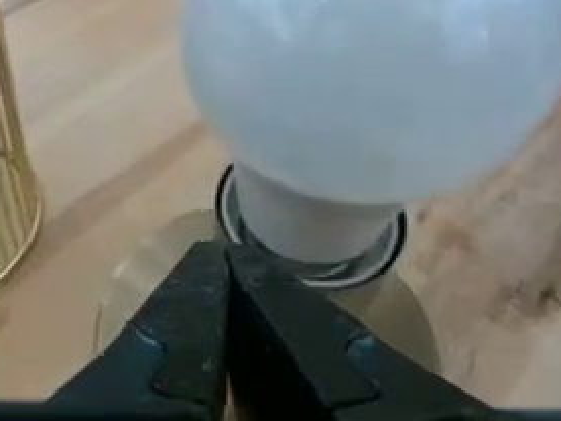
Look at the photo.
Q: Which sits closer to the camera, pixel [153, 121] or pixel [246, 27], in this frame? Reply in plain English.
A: That would be pixel [246, 27].
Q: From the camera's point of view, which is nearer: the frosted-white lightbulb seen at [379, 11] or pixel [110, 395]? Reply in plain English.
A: Pixel [110, 395] is the nearer one.
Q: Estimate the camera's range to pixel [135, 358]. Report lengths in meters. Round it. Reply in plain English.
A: It's 0.07 m away.
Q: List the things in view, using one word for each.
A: Bulb, socket, base, gripper, table, wire
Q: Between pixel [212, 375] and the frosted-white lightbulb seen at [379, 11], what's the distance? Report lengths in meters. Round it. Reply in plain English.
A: I get 0.06 m.
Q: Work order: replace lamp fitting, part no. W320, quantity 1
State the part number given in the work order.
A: Part no. W320
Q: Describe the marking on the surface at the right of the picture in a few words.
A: Blotchy brown patches
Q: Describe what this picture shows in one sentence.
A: A dark two-fingered gripper is in front of a white bulb sitting in a round socket on a gold-coloured base, with a light wooden surface around it.
